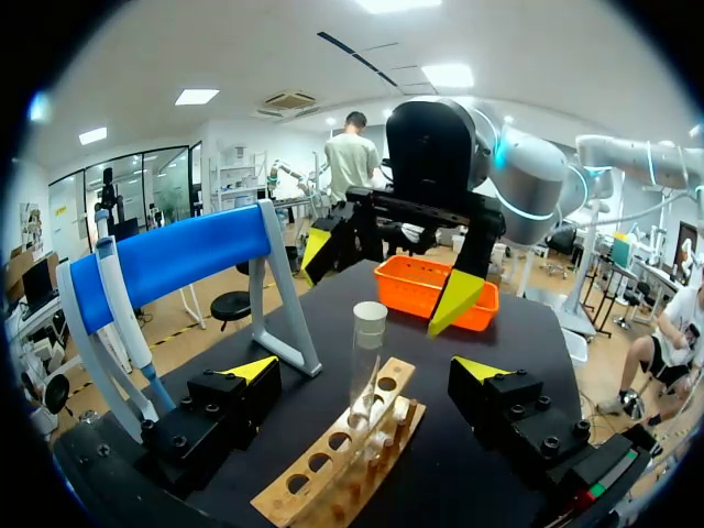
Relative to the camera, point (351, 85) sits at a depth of two hundred sixty-nine centimetres.
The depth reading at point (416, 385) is thirty-four centimetres.
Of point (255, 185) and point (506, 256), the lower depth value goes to point (506, 256).
